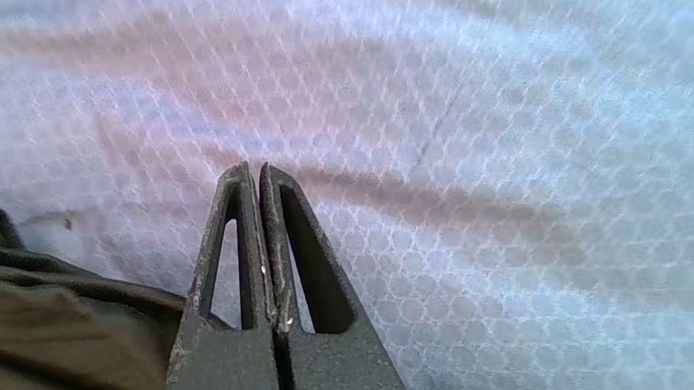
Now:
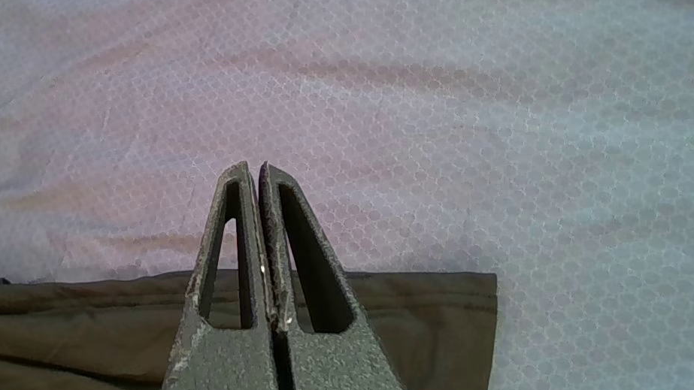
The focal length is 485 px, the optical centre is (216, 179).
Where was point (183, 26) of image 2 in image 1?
out of view
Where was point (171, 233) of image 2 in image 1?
[372, 173]
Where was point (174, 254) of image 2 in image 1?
[374, 220]
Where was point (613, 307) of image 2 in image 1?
out of view
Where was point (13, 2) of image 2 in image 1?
out of view
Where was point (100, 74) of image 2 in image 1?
out of view
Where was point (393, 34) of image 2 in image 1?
out of view
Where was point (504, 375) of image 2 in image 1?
out of view
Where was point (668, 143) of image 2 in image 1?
out of view
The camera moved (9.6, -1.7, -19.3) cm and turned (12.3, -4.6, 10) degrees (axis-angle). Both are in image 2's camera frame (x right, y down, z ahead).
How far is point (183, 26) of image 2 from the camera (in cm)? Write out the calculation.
Same point in image 1: out of view, so can't triangulate
Estimated depth ≈ 39.4 cm
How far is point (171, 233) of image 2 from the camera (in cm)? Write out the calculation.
Same point in image 1: (372, 173)
Lens distortion: small
With the camera's turn undone = (372, 173) rotated by (-12.3, 4.6, -10) degrees = (425, 247)
Shift in x = 425 − 171 = 254 px
Pixels from centre = 425 − 216 = 209 px
Depth = (focal length × move right − pixels from centre × move ahead) ÷ shift = (485 × 9.6 − 209 × (-19.3)) ÷ 254 = (4656 − (-4033.7)) ÷ 254 = 8689.7 ÷ 254 = 34.2 cm
